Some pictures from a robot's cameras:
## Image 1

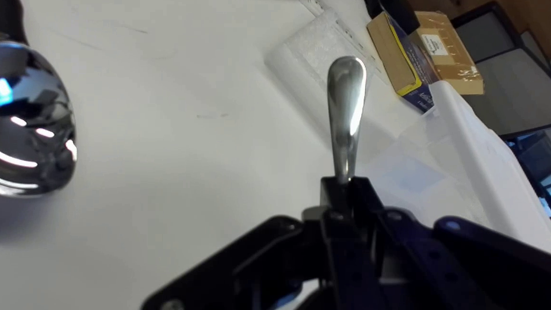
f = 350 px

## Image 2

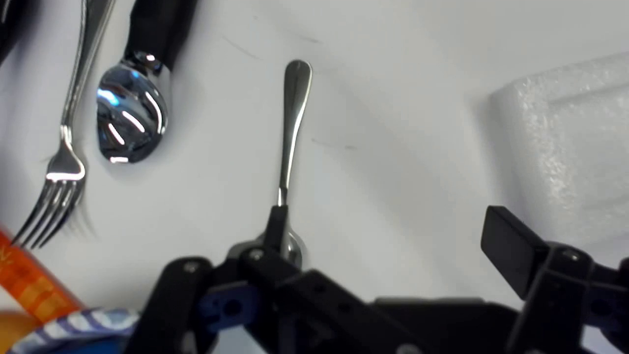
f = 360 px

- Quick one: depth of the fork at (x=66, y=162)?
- 0.241 m
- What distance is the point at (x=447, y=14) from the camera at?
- 0.265 m
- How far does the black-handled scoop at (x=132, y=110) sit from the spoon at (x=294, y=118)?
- 0.102 m
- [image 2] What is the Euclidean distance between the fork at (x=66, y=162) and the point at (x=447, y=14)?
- 0.286 m
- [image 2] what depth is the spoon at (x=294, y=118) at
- 0.255 m
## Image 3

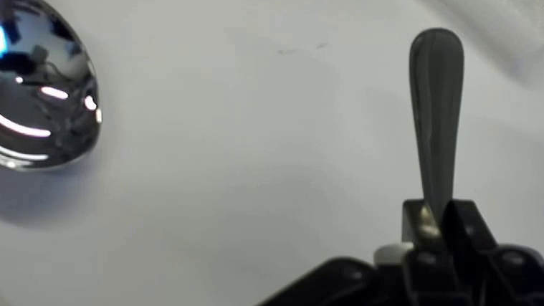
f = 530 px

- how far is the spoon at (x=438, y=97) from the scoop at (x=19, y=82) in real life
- 0.134 m
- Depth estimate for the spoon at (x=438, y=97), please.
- 0.169 m
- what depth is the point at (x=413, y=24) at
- 0.323 m
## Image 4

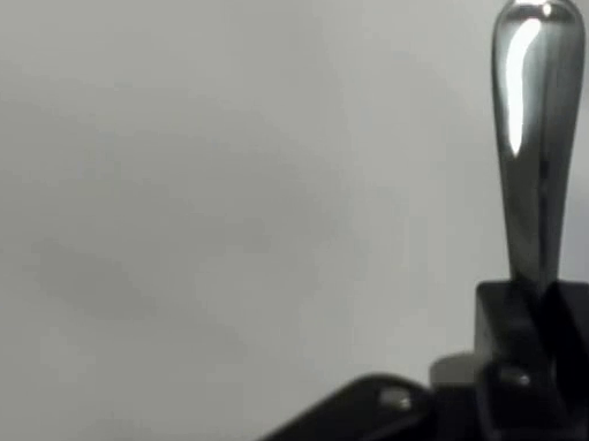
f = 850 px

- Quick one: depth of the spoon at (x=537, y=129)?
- 0.170 m
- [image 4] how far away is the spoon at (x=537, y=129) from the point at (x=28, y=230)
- 0.107 m
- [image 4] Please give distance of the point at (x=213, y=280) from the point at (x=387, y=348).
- 0.057 m
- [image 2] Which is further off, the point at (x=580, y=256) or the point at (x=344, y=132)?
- the point at (x=344, y=132)
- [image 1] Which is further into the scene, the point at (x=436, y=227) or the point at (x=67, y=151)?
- the point at (x=67, y=151)
